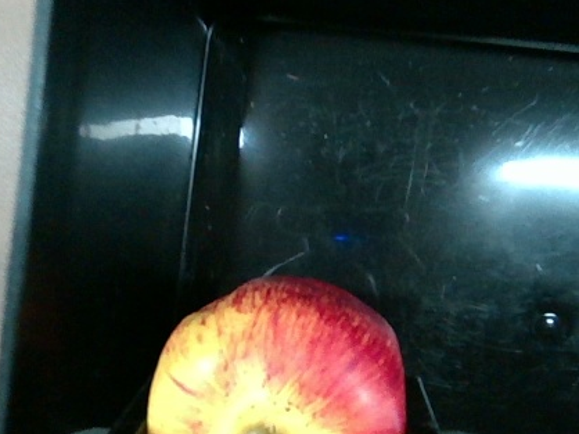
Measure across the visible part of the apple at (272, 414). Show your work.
Actual size: about 6.0 cm
Opposite edges: (147, 414), (405, 414)
Size in pixels = 405 - 147 = 258 px
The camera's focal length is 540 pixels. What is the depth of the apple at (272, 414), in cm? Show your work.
Depth = focal length * actual size / size in pixels = 540 * 6.0 / 258 = 12.6 cm
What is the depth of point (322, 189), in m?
0.216
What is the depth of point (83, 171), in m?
0.143
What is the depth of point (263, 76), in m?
0.218
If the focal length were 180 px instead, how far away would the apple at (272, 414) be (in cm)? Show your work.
Depth = focal length * actual size / size in pixels = 180 * 6.0 / 258 = 4.2 cm
